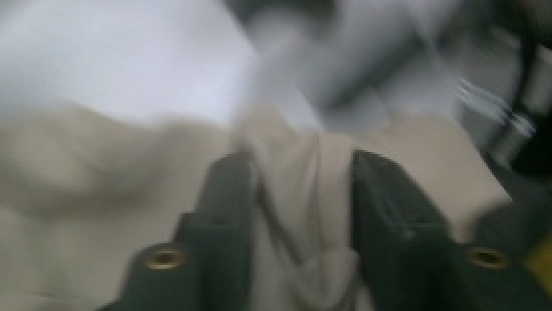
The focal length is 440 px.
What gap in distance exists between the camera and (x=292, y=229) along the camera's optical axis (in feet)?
0.32

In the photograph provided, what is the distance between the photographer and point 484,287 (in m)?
0.06

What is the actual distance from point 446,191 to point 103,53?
0.14 m

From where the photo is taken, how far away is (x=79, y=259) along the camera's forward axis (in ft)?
0.34

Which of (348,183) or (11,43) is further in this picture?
(11,43)

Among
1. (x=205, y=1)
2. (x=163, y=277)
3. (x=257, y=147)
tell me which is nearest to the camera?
(x=163, y=277)

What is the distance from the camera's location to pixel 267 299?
92mm

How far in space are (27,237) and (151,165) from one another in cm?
3.4

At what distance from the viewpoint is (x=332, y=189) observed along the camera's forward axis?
0.10 m

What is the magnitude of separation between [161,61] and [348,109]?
84 mm

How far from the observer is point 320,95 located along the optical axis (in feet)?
0.64

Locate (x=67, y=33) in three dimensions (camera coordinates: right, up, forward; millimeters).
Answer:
(-85, 50, 175)

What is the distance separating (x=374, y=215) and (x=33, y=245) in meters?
0.08

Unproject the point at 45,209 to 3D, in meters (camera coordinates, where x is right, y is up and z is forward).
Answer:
(-0.057, -0.013, 0.105)

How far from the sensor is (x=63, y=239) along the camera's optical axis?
0.340ft

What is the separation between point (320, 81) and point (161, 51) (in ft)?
0.23

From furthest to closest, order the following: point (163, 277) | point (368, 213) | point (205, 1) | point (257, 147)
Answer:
1. point (205, 1)
2. point (257, 147)
3. point (368, 213)
4. point (163, 277)

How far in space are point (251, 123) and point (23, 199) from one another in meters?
0.06

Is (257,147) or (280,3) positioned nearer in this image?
(257,147)

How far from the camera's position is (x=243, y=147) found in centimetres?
11.3

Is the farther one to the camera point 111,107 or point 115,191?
point 111,107

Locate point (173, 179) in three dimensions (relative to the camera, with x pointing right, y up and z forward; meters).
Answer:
(-0.028, -0.007, 0.118)

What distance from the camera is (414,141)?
136mm
